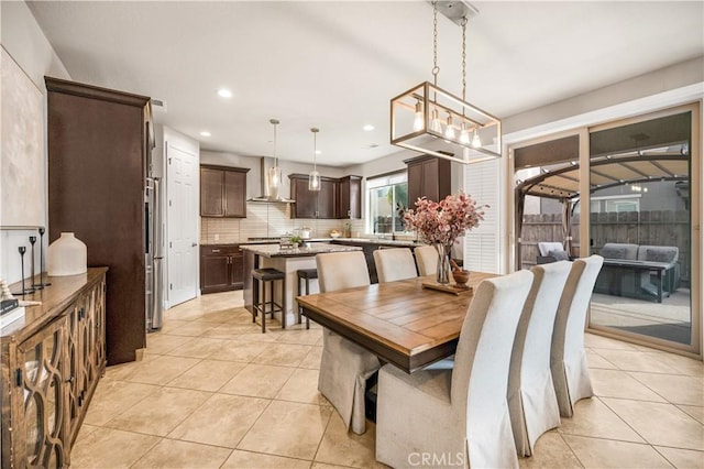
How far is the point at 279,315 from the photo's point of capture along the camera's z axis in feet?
13.1

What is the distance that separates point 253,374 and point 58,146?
94.0 inches

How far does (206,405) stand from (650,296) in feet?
14.5

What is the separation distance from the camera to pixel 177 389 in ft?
7.46

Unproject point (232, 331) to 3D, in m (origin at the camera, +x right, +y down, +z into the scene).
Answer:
(-1.39, 1.13, 3.49)

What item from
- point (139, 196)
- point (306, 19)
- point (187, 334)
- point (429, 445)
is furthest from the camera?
point (187, 334)

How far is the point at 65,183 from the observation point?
240cm

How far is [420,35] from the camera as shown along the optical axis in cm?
234

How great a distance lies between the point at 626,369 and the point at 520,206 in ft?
7.15

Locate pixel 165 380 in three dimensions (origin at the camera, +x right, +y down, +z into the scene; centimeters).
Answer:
(-149, 117, 240)

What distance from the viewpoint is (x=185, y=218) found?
4840 mm

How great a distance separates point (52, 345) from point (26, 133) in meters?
1.53

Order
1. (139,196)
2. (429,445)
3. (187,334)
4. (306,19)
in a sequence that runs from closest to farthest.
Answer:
(429,445)
(306,19)
(139,196)
(187,334)

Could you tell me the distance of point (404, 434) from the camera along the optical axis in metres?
1.45

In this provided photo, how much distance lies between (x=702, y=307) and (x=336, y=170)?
6.42 meters

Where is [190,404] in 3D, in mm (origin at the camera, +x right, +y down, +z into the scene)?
(-1117, 1178, 2078)

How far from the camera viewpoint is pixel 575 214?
3635 millimetres

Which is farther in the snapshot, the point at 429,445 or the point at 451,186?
the point at 451,186

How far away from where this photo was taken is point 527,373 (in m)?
1.68

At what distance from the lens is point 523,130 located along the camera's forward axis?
3852 mm

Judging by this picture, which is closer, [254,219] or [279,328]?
[279,328]

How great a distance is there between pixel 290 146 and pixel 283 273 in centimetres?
289

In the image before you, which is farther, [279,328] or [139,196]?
[279,328]
